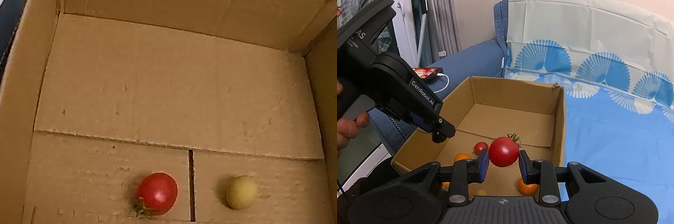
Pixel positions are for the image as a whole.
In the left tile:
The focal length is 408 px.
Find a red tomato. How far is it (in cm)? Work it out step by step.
Pixel: (157, 192)
Edge pixels: (150, 216), (162, 172)
Apparent size = √((162 − 150)² + (216 − 172)²) = 46 px
Actual size ≈ 3.5 cm
Distance from the camera = focal length × actual size / apparent size = 408 × 3.5 / 46 = 31.0 cm
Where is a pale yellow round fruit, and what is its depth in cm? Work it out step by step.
Pixel: (242, 192)
Edge pixels: (241, 175), (241, 210)
Apparent size = 210 − 175 = 35 px
Actual size ≈ 2.9 cm
Distance from the camera = focal length × actual size / apparent size = 408 × 2.9 / 35 = 33.8 cm
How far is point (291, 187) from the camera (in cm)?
36.5
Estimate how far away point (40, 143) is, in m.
0.311
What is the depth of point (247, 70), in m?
0.402
